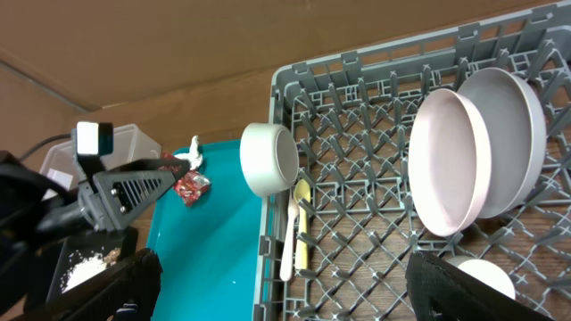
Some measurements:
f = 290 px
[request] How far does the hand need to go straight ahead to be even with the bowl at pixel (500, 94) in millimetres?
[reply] 268
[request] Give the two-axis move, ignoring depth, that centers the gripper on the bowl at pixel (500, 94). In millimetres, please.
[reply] 254 right, 1 up
